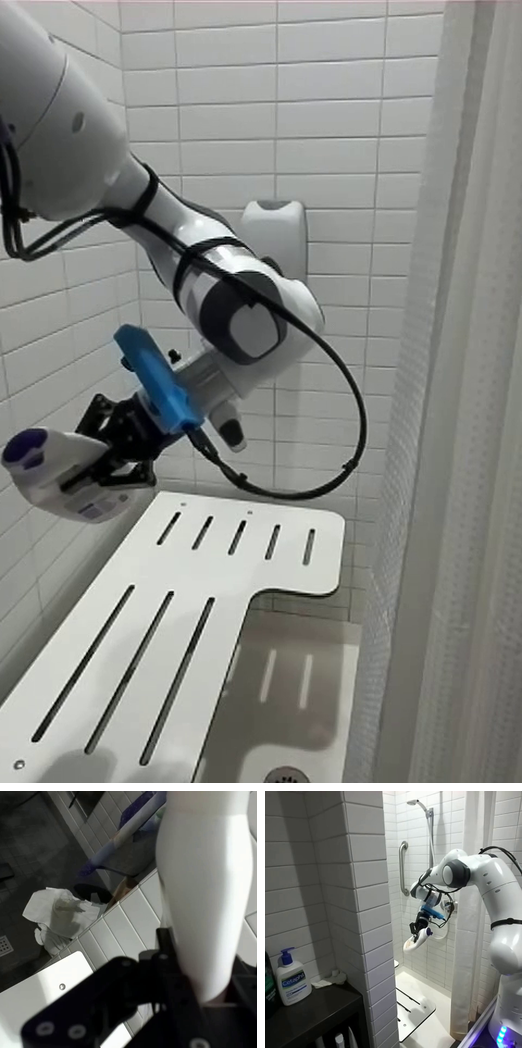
If I drew a straight line from the bottle located at <208, 870> to pixel <58, 826>, how long would it be? Reply in plain English.
The bottle located at <208, 870> and pixel <58, 826> are 60.9 in apart.
How far from the camera would you say pixel <8, 942> is? Reply in plain English.
From where the picture was taken, pixel <8, 942> is about 41.8 in away.
Is pixel <75, 844> more in the foreground than pixel <234, 872>?
no
Is the bottle located at <208, 870> more remote from the camera than pixel <87, 915>?
no
How far does the camera sit from pixel <237, 824>? Reply in plain English.
From where the picture was taken, pixel <237, 824> is about 3.8 in away.
